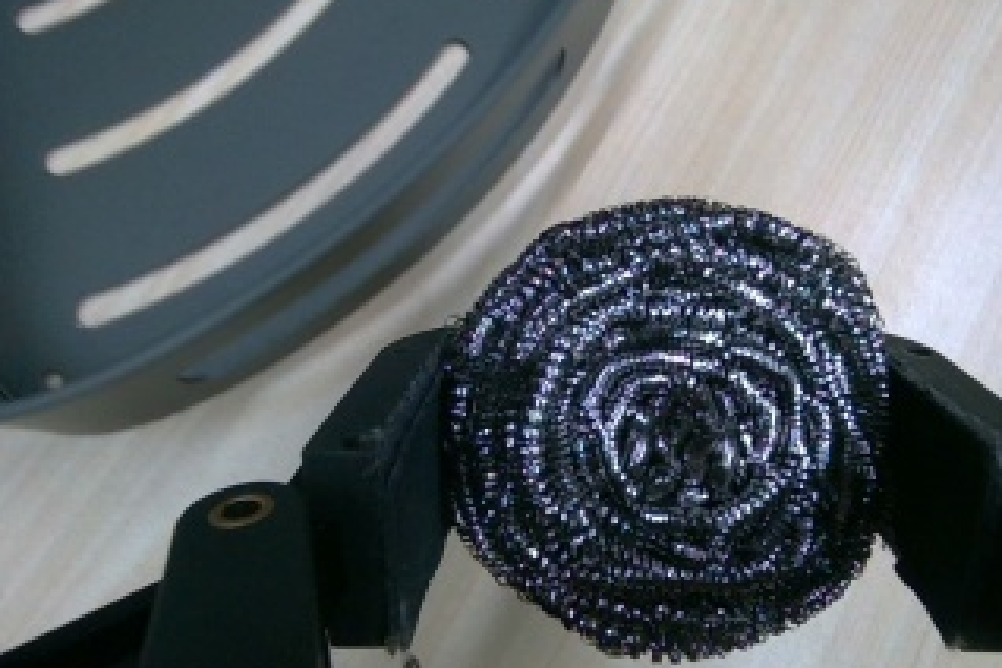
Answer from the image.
> In the image, to move the round steel-wool scourer at pixel [669, 392] to the dark slotted tray at pixel [64, 231], is the direction down or up?
Up.
> Would you say the round steel-wool scourer at pixel [669, 392] is wider than 4.7 in? Yes or no?
No.
> State which way the dark slotted tray at pixel [64, 231] must move sideways for it to be horizontally centred in the photo.
Right.
> The dark slotted tray at pixel [64, 231] is where the round steel-wool scourer at pixel [669, 392] has to end up. Which way does it move, left or right?
Left.
> From where the camera sits, is the round steel-wool scourer at pixel [669, 392] closer or farther than the dark slotted tray at pixel [64, 231]?
Closer.
